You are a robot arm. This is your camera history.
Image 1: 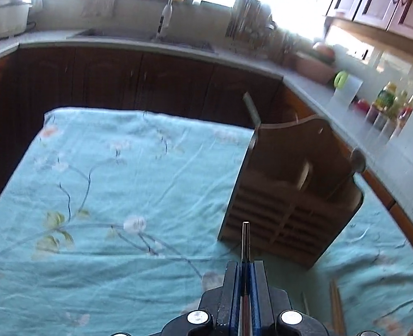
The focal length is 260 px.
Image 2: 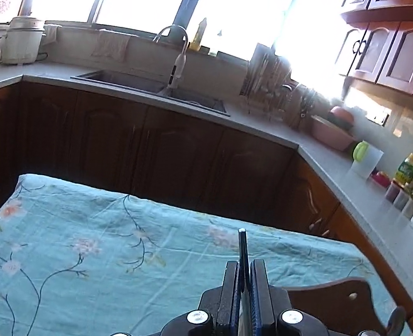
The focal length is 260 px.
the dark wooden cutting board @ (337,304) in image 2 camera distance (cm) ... 16
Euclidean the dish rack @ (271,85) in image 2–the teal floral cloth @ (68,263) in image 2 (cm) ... 138
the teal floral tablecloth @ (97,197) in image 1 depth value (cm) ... 34
